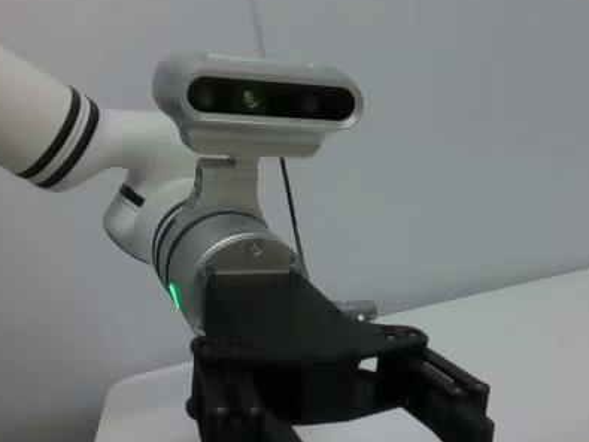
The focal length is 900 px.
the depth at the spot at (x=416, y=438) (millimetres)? about 579 millimetres
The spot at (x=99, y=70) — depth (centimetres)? about 82.2 centimetres
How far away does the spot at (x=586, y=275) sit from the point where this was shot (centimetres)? about 85.4 centimetres
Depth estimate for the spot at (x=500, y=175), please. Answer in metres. about 0.864 metres
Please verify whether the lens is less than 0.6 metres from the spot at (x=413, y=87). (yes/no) no
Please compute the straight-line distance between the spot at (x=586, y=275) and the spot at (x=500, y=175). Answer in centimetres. about 12.7 centimetres
